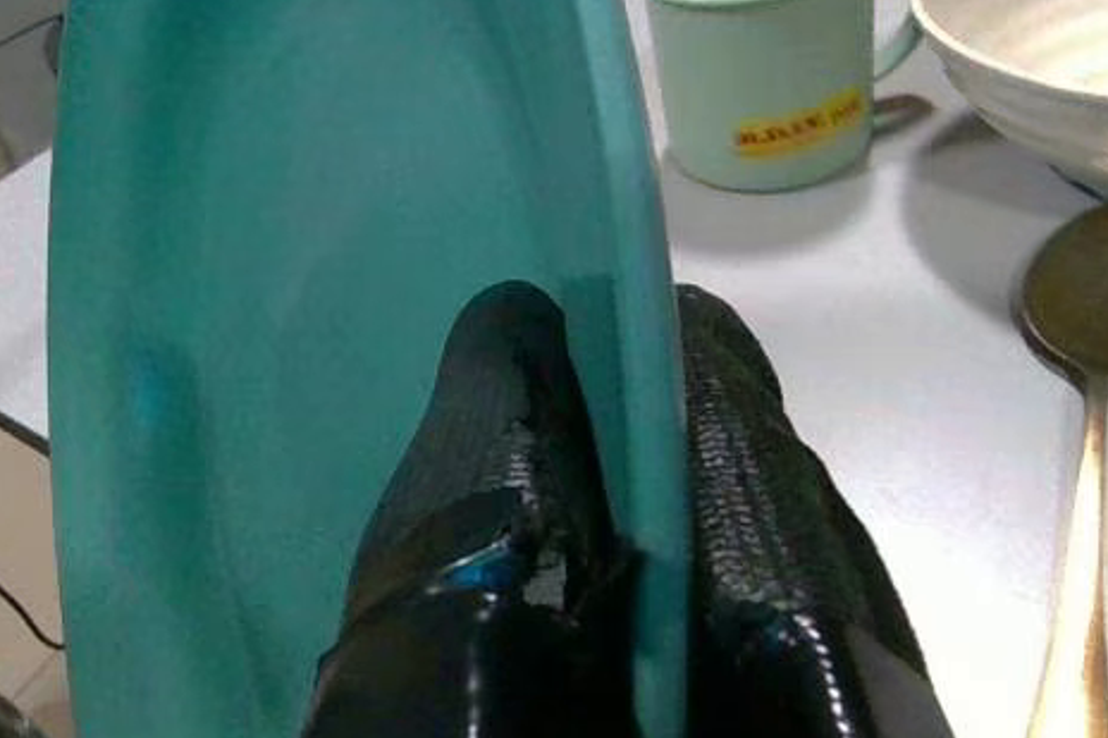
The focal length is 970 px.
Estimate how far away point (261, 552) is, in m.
0.182
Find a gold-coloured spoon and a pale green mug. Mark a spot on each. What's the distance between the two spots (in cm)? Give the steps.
Gold-coloured spoon: pixel (1094, 378), depth ≈ 27.3 cm
Pale green mug: pixel (774, 39), depth ≈ 34.2 cm
Difference across the image ≈ 13.2 cm
Depth difference = 34.2 - 27.3 = 6.9 cm
Total distance = √(difference across the image² + depth difference²) = √(13.2² + 6.9²) = 14.9 cm
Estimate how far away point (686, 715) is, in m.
0.060
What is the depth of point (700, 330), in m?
0.078
